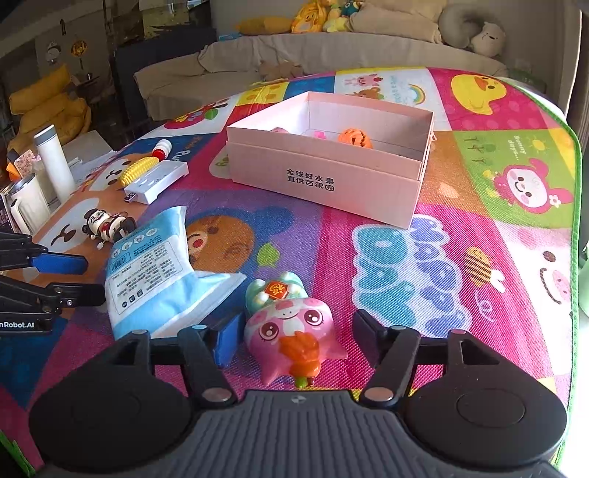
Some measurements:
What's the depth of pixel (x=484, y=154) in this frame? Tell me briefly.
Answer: Depth: 33.1 cm.
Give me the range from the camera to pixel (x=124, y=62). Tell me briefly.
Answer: It's 152.5 cm away.
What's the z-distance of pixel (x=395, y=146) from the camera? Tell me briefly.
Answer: The depth is 36.1 cm.
